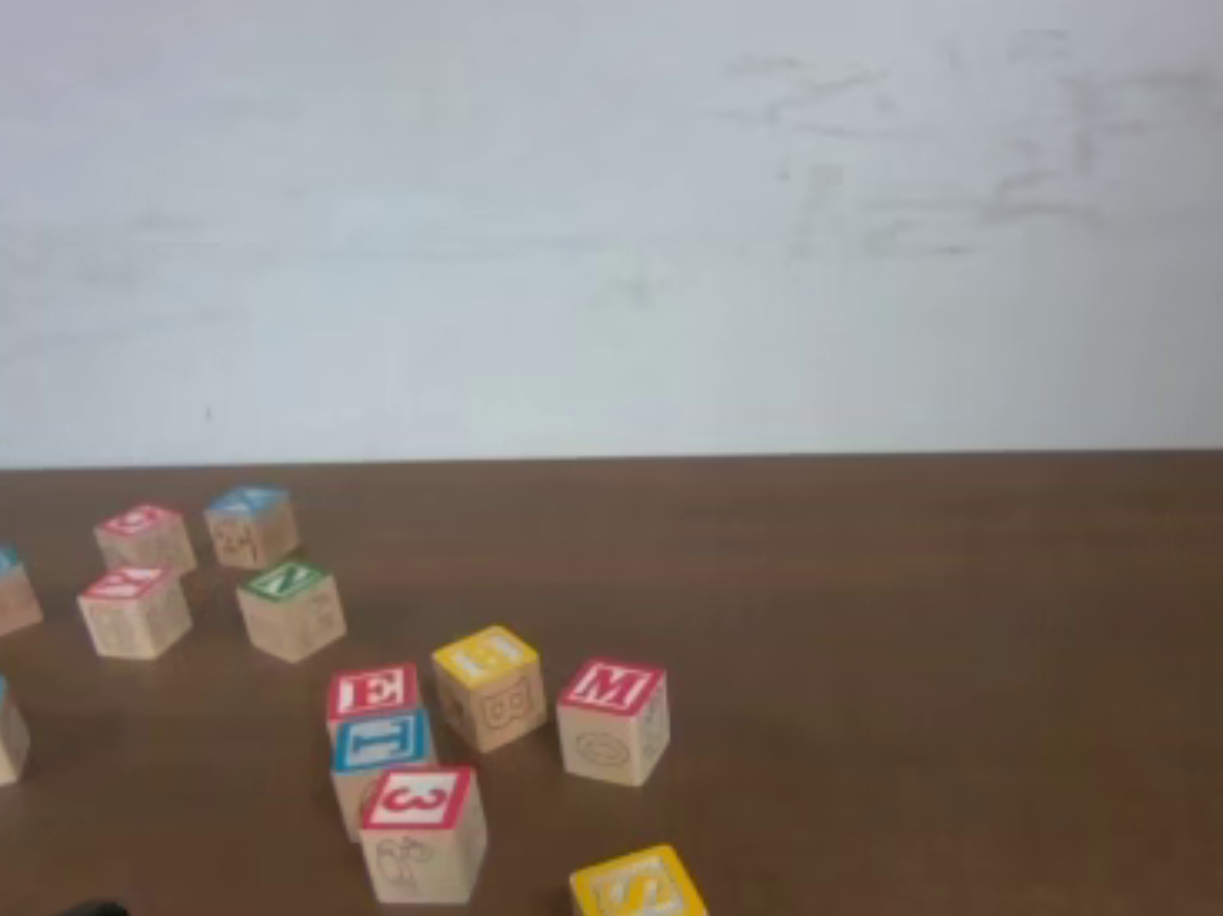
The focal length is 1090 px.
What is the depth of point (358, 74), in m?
0.547
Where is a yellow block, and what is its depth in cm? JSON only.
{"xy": [634, 894], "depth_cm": 29.4}
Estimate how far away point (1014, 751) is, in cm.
38.6
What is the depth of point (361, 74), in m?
0.547
